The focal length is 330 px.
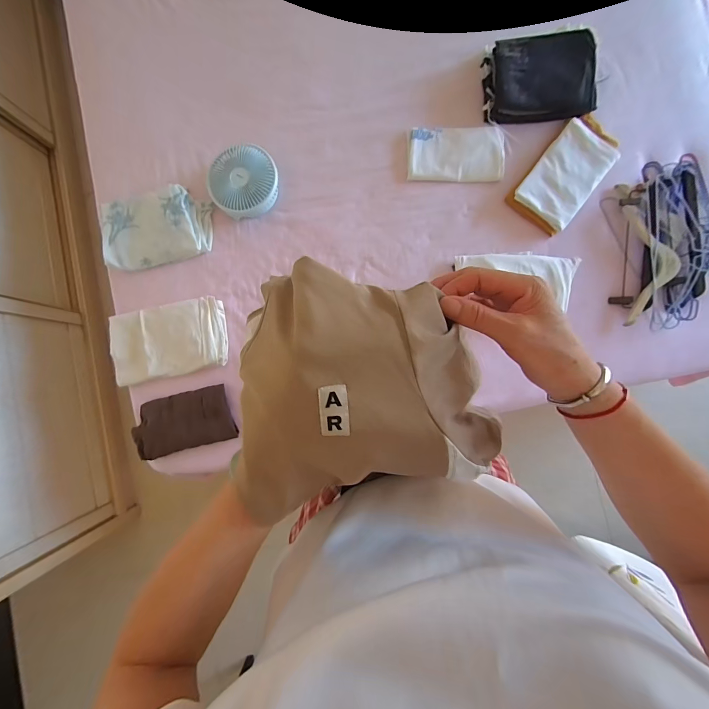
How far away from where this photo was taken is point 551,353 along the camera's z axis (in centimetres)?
24.4

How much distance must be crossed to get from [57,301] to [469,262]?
1.437 metres

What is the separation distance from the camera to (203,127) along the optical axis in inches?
36.65

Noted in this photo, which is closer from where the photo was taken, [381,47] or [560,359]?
[560,359]

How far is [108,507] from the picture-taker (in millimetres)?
1205

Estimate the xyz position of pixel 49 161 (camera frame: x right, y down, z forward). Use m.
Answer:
(-1.211, -0.768, 1.315)

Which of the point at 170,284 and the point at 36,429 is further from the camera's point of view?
the point at 36,429

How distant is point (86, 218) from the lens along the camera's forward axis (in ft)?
4.541

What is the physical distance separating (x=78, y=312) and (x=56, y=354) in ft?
0.699

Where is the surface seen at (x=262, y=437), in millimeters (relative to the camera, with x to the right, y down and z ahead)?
(-66, 60, 240)

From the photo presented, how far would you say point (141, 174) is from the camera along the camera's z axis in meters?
0.912

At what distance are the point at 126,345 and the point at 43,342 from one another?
1.592ft

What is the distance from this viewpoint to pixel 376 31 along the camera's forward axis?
0.901 metres

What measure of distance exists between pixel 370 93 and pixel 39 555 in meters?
1.579

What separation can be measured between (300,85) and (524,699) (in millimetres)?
1227

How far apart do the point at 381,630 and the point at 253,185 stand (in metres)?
0.942

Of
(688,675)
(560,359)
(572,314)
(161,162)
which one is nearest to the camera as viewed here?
(688,675)

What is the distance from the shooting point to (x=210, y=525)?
0.284 m

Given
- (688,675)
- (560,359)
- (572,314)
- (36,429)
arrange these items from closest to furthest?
(688,675) < (560,359) < (572,314) < (36,429)

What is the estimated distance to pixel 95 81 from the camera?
949 mm

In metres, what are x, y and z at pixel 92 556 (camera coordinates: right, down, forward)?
(-1.112, 0.859, 1.408)

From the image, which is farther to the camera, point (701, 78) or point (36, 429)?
point (36, 429)

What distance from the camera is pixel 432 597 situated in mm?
185
